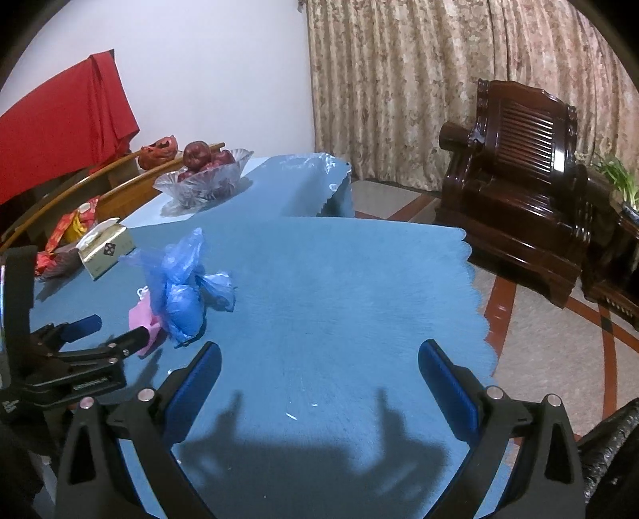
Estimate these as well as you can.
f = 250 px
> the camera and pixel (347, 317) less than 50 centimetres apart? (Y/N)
Y.
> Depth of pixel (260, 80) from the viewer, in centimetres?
The camera is separated from pixel (260, 80) by 151.2 centimetres.
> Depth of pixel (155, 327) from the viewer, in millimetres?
Looking through the camera, pixel (155, 327) is about 189 millimetres away.
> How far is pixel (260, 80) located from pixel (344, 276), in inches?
Pixel (260, 80) and pixel (344, 276) sit about 81.6 inches from each other.
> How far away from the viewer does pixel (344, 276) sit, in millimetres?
The estimated depth of pixel (344, 276) from the camera is 259 millimetres.
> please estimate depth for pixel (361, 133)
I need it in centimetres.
In this image, the depth of pixel (361, 133) is roughly 189.3 centimetres.
